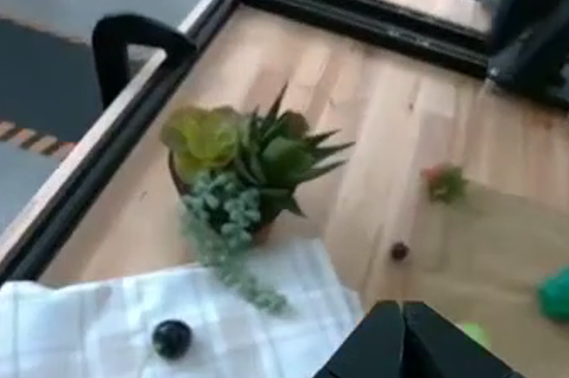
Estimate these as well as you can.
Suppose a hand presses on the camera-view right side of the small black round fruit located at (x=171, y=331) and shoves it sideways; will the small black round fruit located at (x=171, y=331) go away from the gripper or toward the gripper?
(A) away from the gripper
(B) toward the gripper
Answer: (A)
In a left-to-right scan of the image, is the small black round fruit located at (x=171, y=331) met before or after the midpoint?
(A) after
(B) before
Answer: (B)
